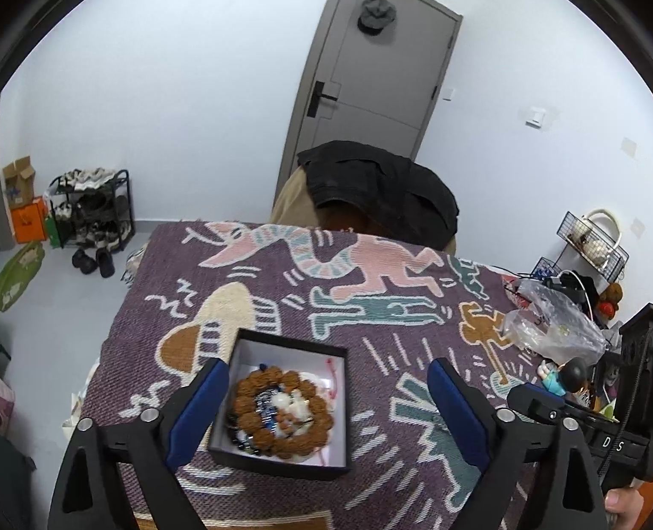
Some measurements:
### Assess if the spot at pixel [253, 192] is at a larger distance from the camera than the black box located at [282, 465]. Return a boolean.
True

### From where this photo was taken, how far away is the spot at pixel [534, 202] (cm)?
Roughly 82.2 centimeters.

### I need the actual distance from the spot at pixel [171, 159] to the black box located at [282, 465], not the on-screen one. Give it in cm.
About 171.8 centimeters, straight-line.

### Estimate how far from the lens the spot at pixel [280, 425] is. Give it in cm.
About 18.3 centimeters.

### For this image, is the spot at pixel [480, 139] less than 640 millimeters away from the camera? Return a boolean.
False

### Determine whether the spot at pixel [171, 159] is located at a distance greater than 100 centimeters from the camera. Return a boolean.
True

